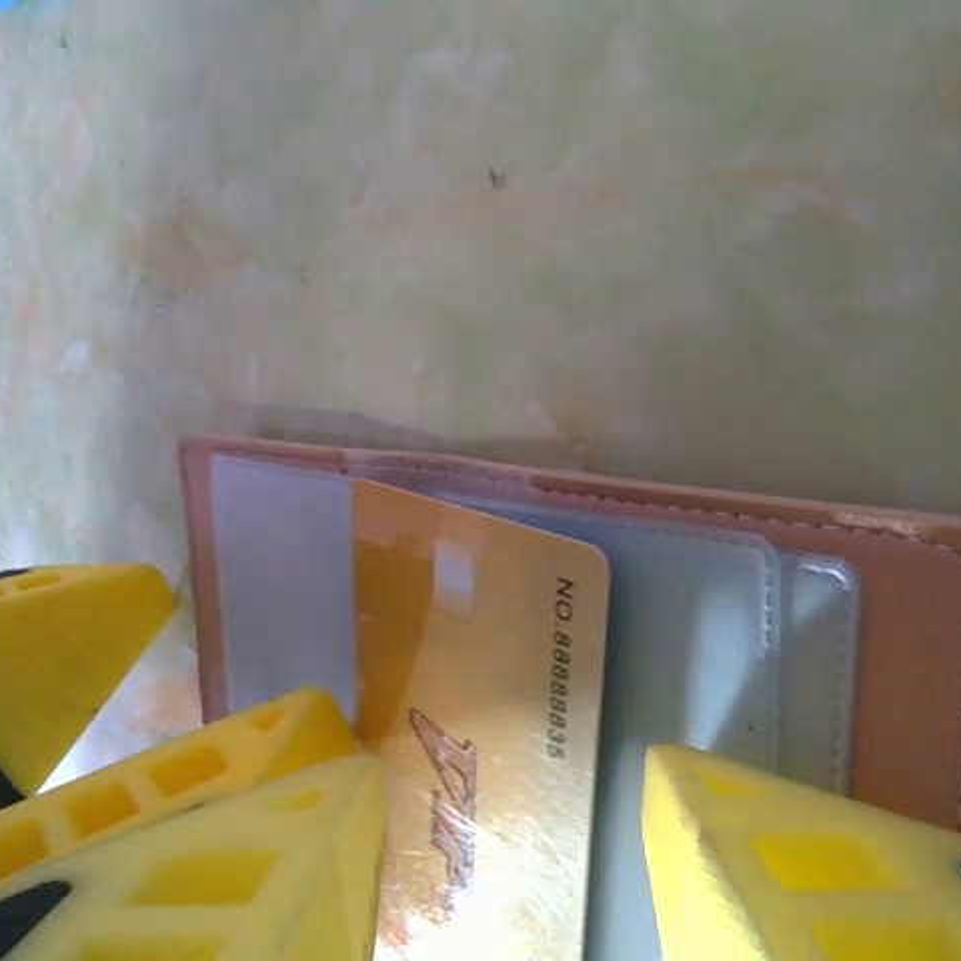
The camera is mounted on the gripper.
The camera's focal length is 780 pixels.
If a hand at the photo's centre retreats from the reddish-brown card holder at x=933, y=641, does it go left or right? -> Left
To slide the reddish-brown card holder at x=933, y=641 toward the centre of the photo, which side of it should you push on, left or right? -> Right
